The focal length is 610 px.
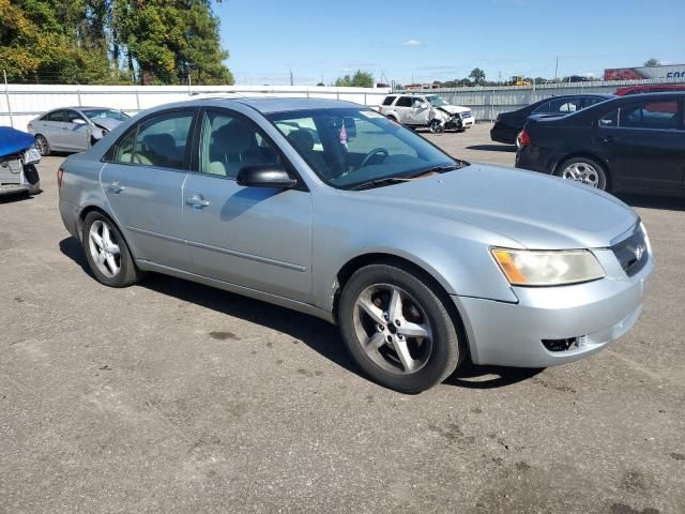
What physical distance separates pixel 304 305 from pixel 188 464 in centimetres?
128

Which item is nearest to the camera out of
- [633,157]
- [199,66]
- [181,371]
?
[181,371]

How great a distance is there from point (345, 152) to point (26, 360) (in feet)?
8.05

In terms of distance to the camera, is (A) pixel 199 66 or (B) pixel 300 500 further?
(A) pixel 199 66

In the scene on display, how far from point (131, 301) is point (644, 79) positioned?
40304 mm

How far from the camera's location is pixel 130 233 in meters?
4.86

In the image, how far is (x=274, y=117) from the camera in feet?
13.2

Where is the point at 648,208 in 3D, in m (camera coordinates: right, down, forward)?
(4.13, -0.66, 8.20)

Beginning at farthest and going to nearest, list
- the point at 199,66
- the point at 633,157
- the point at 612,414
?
the point at 199,66
the point at 633,157
the point at 612,414

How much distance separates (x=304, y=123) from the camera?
408 cm

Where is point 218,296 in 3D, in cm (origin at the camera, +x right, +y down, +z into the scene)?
(-103, 33, 507)

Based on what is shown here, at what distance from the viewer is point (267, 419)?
314cm

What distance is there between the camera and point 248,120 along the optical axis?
4.05m

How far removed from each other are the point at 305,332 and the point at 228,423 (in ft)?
4.09

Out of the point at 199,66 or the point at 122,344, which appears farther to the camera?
the point at 199,66

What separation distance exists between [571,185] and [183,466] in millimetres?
2855

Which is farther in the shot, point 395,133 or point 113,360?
point 395,133

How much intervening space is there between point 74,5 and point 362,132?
40116mm

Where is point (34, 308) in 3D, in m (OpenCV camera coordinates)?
(-2.45, 0.41, 4.82)

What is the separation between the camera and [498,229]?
300 cm

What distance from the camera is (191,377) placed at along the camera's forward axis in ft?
11.9

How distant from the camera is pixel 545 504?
8.04 feet

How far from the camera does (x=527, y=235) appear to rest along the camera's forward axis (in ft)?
9.73
